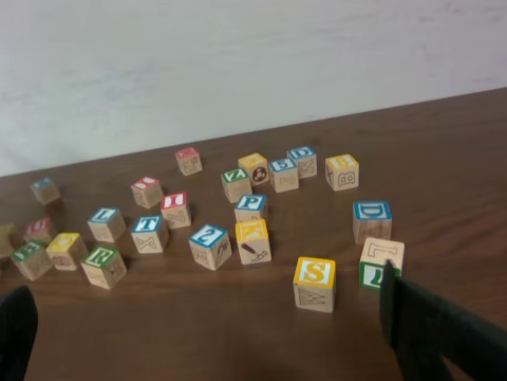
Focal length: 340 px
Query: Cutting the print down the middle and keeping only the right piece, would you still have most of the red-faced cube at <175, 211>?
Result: no
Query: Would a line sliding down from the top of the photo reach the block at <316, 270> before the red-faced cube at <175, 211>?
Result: no
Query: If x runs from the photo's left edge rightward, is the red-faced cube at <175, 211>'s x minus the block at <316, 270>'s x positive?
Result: no
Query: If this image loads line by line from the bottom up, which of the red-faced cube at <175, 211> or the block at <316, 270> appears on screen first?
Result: the block
